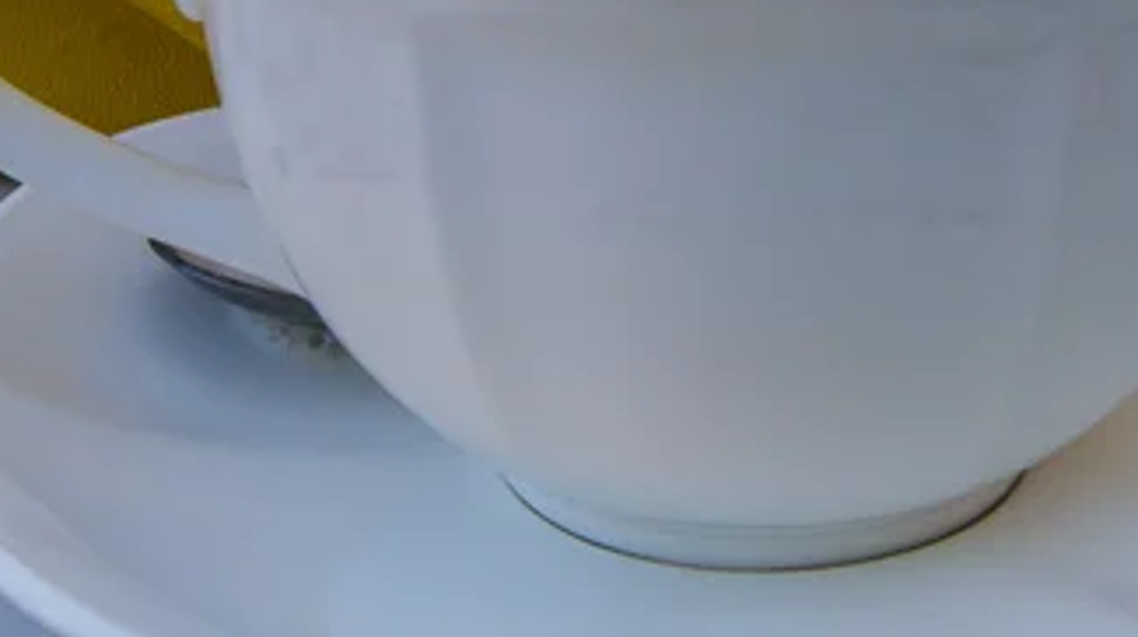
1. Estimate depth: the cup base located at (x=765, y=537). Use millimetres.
284 mm.
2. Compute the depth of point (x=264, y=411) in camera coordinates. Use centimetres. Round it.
31 cm.
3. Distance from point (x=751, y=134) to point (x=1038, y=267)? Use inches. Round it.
1 in.
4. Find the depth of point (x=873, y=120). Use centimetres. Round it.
25 cm.
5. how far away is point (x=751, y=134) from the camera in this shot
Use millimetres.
255 mm.
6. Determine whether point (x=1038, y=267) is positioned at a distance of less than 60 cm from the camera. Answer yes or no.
Yes.
